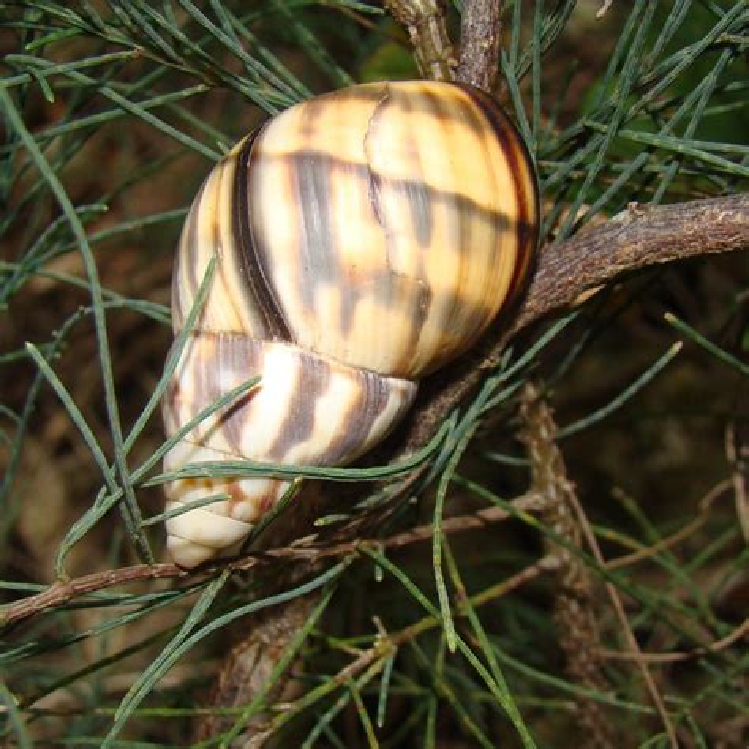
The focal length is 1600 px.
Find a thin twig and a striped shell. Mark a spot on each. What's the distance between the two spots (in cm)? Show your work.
Thin twig: pixel (624, 624), depth ≈ 18.7 cm
Striped shell: pixel (340, 280), depth ≈ 14.3 cm
Gap in the image plane ≈ 5.0 cm
Depth gap = 18.7 - 14.3 = 4.4 cm
Distance = √(gap in the image plane² + depth gap²) = √(5.0² + 4.4²) = 6.7 cm
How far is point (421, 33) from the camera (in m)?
0.157
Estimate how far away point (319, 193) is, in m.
0.143
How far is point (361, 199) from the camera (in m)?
0.142
